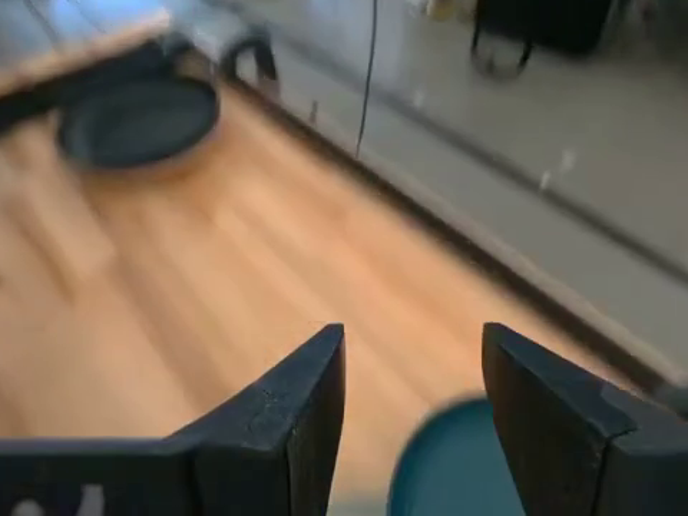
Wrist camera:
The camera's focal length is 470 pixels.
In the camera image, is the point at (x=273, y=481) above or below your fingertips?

below

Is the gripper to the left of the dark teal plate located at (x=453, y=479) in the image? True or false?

true

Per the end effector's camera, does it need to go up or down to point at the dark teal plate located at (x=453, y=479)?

down

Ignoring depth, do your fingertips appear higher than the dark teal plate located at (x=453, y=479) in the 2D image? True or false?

true

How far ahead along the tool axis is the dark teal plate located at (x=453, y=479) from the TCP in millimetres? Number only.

150

